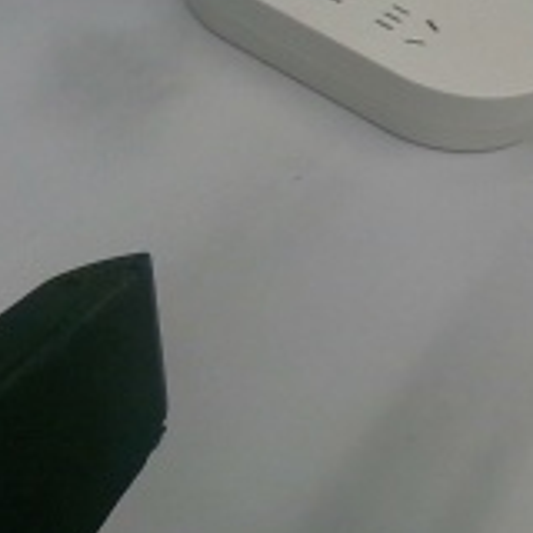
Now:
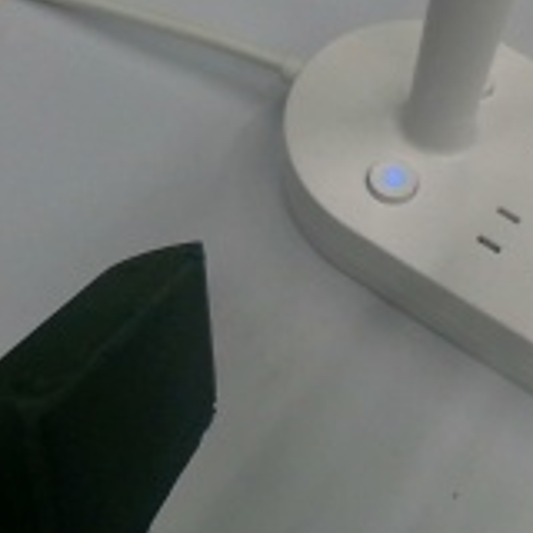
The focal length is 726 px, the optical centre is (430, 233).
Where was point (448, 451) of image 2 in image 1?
[295, 152]
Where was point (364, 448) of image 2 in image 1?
[226, 144]
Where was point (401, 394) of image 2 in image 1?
[261, 115]
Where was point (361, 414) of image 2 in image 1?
[226, 124]
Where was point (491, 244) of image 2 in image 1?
out of view
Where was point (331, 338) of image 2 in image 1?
[208, 77]
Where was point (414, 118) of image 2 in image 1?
out of view
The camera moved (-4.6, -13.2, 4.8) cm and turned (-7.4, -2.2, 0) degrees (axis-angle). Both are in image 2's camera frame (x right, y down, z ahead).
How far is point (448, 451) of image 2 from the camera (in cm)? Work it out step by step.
Match in image 1: (295, 152)
Lens distortion: small
Without the rotation = (295, 152) rotated by (7.4, 2.2, 0) degrees = (321, 56)
Shift in y = 56 − 451 = -395 px
Pixels from centre = 56 − 233 = -177 px
Depth = (focal length × move down − pixels from centre × move ahead) ÷ shift = (726 × (-13.2) − (-177) × 4.8) ÷ (-395) = (-9583.2 − (-849.6)) ÷ (-395) = -8733.6 ÷ (-395) = 22.1 cm
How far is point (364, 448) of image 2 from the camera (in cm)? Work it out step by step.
Match in image 1: (226, 144)
Lens distortion: small
Without the rotation = (226, 144) rotated by (7.4, 2.2, 0) degrees = (251, 48)
Shift in y = 48 − 448 = -400 px
Pixels from centre = 48 − 233 = -185 px
Depth = (focal length × move down − pixels from centre × move ahead) ÷ shift = (726 × (-13.2) − (-185) × 4.8) ÷ (-400) = (-9583.2 − (-888)) ÷ (-400) = -8695.2 ÷ (-400) = 21.7 cm
